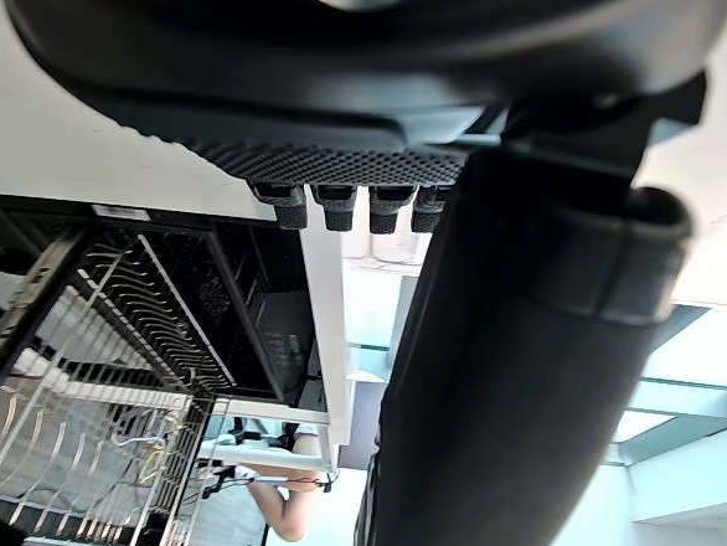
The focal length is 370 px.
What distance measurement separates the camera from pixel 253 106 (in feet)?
0.154

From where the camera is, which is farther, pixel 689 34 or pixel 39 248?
pixel 39 248

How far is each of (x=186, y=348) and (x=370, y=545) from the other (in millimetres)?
693

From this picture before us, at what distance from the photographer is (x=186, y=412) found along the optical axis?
29.98 inches

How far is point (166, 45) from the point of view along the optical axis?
4.1 cm

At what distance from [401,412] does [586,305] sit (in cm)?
2.6

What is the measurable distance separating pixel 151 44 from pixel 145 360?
0.787 m

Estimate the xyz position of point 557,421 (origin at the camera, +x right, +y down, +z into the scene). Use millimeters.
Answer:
(22, 17, 40)

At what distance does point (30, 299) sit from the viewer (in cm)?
38.4

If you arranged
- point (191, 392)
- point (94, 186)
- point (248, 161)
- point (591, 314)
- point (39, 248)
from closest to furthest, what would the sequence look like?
point (591, 314) → point (248, 161) → point (94, 186) → point (39, 248) → point (191, 392)

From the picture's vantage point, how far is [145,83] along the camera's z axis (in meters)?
0.045

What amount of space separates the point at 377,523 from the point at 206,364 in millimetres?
738

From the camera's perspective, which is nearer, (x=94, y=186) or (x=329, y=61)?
(x=329, y=61)

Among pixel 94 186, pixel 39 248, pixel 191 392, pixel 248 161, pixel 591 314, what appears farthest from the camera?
pixel 191 392

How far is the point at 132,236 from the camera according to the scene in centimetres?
44.4

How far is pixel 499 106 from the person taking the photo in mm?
47

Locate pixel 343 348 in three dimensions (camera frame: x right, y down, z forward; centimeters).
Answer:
(-2.7, 10.5, 51.3)

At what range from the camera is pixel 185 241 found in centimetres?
44.1

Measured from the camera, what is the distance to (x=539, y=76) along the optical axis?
42mm

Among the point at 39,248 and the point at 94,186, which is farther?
the point at 39,248

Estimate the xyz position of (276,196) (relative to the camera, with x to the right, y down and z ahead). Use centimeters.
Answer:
(-3.1, -2.7, 13.5)

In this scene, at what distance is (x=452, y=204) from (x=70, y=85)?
49 mm
